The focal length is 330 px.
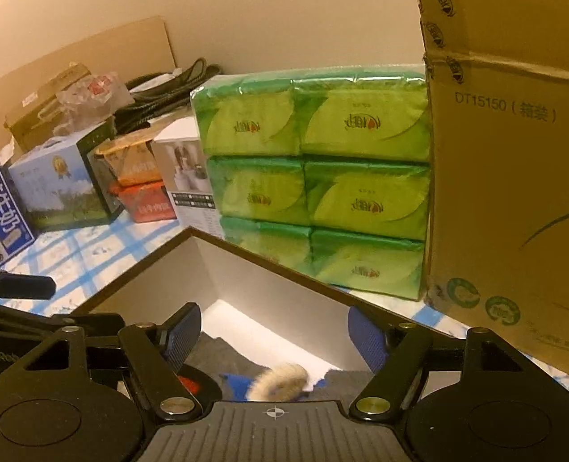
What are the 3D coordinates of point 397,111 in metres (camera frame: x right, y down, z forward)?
(0.099, -0.104, 0.269)

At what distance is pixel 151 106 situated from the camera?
1.06 metres

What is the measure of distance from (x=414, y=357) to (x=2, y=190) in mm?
882

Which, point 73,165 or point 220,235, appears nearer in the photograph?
point 220,235

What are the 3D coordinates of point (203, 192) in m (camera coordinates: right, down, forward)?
(-0.118, -0.057, 0.478)

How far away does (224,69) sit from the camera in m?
1.25

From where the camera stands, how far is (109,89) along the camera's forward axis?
99.3 centimetres

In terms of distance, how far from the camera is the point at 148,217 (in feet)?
2.06

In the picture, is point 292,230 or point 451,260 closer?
point 451,260

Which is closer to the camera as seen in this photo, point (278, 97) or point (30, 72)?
point (278, 97)

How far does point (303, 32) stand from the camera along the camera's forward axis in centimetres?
89.1

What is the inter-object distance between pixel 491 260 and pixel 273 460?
282mm

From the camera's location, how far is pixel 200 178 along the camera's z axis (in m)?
0.47

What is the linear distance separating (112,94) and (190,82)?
313 mm

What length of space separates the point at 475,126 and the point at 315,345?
243 millimetres

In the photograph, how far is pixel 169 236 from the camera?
57.4cm

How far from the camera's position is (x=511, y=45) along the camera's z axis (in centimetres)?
15.3

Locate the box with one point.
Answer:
(257, 247)
